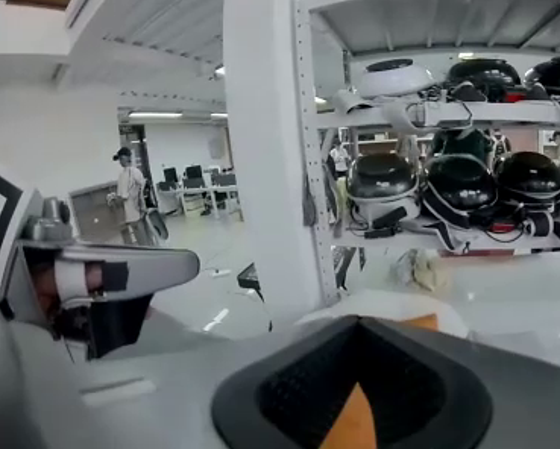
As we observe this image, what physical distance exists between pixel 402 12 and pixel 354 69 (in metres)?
0.48

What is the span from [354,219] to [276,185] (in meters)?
0.32

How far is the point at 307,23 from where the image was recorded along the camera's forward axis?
608 millimetres

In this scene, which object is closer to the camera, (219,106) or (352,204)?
(352,204)

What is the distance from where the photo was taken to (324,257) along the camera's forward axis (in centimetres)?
86.7

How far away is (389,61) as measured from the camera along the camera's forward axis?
2.068ft

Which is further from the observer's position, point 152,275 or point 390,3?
point 390,3

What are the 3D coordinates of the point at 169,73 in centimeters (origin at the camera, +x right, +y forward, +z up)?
(-189.4, 327.8, 227.2)

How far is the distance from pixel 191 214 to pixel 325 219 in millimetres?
5978

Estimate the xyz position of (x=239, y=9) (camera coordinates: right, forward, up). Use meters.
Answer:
(-0.194, 0.618, 0.700)

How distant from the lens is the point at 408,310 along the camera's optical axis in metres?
0.66

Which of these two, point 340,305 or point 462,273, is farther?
point 462,273

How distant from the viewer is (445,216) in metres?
0.63

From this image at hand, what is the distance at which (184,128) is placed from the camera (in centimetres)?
603.6

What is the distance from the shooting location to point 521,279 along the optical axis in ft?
2.31

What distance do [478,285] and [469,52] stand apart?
120.3 cm

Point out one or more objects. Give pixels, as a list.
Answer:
- orange pillow (345,437)

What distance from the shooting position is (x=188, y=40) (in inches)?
94.90
